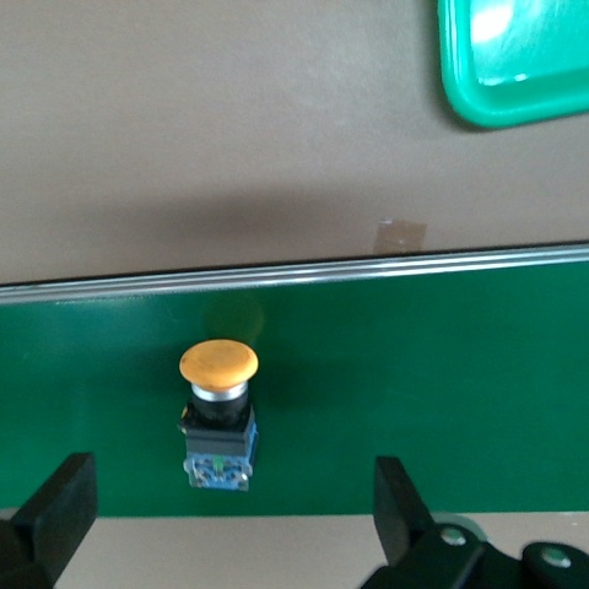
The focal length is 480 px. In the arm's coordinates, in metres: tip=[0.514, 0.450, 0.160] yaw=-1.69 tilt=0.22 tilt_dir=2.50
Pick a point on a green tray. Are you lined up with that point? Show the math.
Green tray: at (522, 60)
Spot straight below the gripper: (267, 355)
Offset right in the picture ~ 0.135 m
Offset up in the picture ~ 0.151 m
Picture right, in the arm's axes = (cos(yaw), sin(yaw)) = (cos(-1.69), sin(-1.69)) = (-0.119, -0.993)
Picture up, in the arm's axes = (-sin(yaw), cos(yaw)) = (0.993, -0.119)
Move = offset right * picture right + offset up * picture up = 0.135 * (-0.119, -0.993) + 0.151 * (0.993, -0.119) = (0.134, -0.152) m
Goal = tip + move = (0.514, 0.450) + (0.134, -0.152) = (0.648, 0.298) m
Distance to move = sqrt(0.134**2 + (-0.152)**2) = 0.203 m
Lined up (within 0.02 m)? 0.203 >= 0.02, so no
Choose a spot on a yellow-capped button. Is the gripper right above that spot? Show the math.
Yellow-capped button: at (216, 365)
Spot straight below the gripper: (267, 355)
Offset right in the picture ~ -0.024 m
Offset up in the picture ~ 0.001 m
Picture right, in the arm's axes = (cos(yaw), sin(yaw)) = (cos(-1.69), sin(-1.69)) = (-0.119, -0.993)
Picture up, in the arm's axes = (-sin(yaw), cos(yaw)) = (0.993, -0.119)
Move = offset right * picture right + offset up * picture up = -0.024 * (-0.119, -0.993) + 0.001 * (0.993, -0.119) = (0.004, 0.024) m
Goal = tip + move = (0.514, 0.450) + (0.004, 0.024) = (0.518, 0.474) m
Distance to move = sqrt(0.004**2 + 0.024**2) = 0.024 m
Lined up (within 0.02 m)? 0.024 >= 0.02, so no
